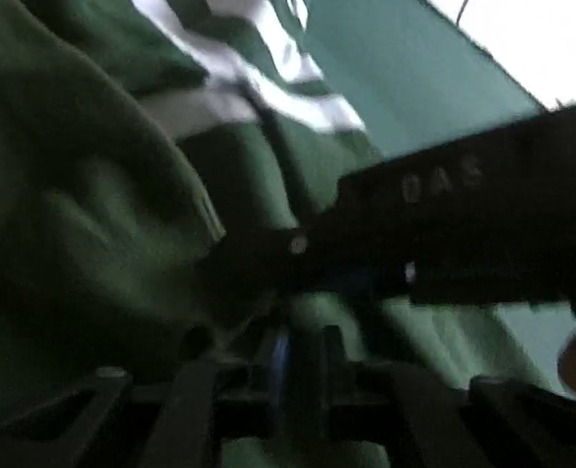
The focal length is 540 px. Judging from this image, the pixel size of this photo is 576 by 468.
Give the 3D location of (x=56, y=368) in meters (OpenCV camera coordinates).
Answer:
(-0.081, 0.047, 0.171)

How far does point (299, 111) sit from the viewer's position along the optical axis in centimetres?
28.7

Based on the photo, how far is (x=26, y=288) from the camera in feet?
0.588

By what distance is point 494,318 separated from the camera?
0.797ft

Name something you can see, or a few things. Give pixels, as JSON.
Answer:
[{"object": "green striped garment", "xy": [131, 104]}]

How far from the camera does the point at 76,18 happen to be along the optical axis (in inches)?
10.43

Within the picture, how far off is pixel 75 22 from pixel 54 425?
24.7 cm

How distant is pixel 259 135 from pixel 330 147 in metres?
0.048

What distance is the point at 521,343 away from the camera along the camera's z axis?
245 mm

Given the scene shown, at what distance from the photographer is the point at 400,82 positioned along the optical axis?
403mm

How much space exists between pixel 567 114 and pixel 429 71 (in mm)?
376

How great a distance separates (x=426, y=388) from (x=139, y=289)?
111mm

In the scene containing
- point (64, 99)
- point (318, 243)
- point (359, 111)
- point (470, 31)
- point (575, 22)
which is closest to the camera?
point (318, 243)

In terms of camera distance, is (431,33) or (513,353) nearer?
(513,353)

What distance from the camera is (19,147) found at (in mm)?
200

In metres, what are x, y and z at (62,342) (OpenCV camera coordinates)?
(-0.080, 0.039, 0.177)

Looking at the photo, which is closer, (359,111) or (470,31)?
(359,111)

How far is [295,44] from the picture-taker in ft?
1.145
